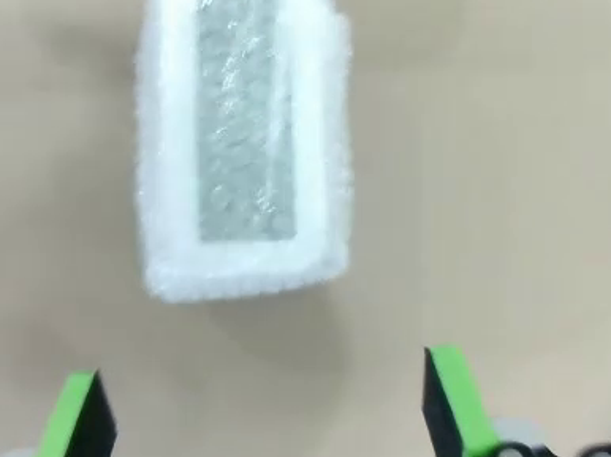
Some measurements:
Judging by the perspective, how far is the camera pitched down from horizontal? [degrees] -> 76
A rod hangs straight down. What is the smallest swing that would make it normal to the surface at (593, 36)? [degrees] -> 0
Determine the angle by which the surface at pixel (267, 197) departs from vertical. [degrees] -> 83
